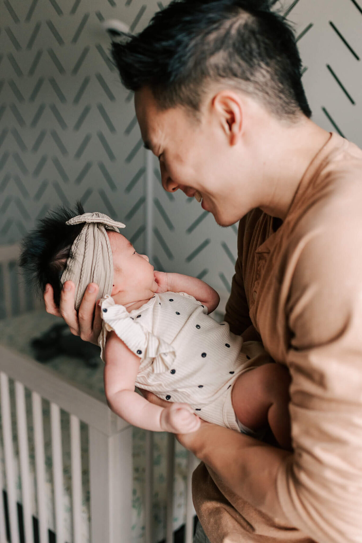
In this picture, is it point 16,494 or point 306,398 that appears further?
point 16,494

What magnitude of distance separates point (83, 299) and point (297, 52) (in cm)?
54

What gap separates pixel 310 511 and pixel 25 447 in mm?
981

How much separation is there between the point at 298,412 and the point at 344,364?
0.09 m

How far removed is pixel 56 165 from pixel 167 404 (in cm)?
190

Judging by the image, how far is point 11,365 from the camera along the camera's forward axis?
116cm

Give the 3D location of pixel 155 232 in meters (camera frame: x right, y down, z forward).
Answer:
(-0.12, -0.18, 2.02)

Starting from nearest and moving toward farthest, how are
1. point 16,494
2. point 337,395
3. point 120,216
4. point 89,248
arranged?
1. point 337,395
2. point 89,248
3. point 16,494
4. point 120,216

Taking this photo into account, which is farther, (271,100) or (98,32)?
(98,32)

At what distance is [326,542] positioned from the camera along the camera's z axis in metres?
0.52

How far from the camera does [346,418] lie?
45 centimetres

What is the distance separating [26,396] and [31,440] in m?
0.26

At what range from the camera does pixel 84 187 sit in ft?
7.34

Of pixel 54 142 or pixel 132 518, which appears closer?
pixel 132 518

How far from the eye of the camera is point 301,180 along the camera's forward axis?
570mm

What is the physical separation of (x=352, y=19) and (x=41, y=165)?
1774 millimetres

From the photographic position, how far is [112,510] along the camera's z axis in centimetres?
101

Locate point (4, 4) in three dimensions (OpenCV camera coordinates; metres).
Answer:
(-0.96, -1.45, 2.31)

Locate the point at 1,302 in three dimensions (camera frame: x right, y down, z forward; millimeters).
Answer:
(-1153, 196, 2719)

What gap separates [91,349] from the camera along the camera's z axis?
2.04m

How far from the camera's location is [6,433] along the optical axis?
50.6 inches

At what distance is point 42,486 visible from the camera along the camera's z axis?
1205mm

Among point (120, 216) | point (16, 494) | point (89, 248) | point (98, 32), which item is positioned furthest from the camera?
point (120, 216)
